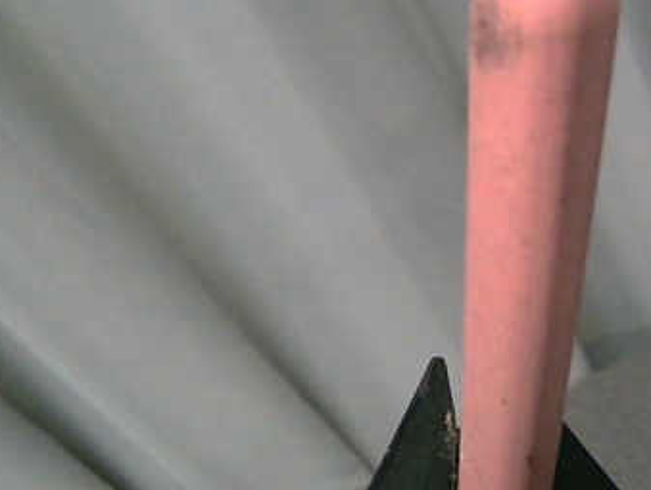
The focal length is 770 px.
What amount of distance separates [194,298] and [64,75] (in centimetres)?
14.5

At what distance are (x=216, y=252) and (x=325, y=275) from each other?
0.062m

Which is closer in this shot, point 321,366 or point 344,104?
point 344,104

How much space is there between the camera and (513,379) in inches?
2.44

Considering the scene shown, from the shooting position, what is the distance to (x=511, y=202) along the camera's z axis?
0.056m

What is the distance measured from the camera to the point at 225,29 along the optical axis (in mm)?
354

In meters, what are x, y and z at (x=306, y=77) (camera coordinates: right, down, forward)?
(-0.009, -0.082, 0.374)

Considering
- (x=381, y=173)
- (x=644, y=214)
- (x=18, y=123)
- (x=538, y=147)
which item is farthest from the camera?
(x=644, y=214)

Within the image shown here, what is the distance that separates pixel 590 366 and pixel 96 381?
31.6 cm

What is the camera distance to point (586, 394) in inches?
20.50

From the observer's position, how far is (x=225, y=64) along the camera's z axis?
364 mm

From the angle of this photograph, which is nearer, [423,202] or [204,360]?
[423,202]

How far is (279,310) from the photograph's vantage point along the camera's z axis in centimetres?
45.4

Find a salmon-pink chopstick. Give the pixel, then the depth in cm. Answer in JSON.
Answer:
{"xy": [536, 237], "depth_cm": 5.7}

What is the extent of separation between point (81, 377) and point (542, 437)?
407 millimetres

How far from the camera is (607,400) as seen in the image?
507 mm

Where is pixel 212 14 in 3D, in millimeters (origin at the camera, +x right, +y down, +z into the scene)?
(-51, -105, 349)

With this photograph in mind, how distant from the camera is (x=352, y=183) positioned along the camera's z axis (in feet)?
1.348
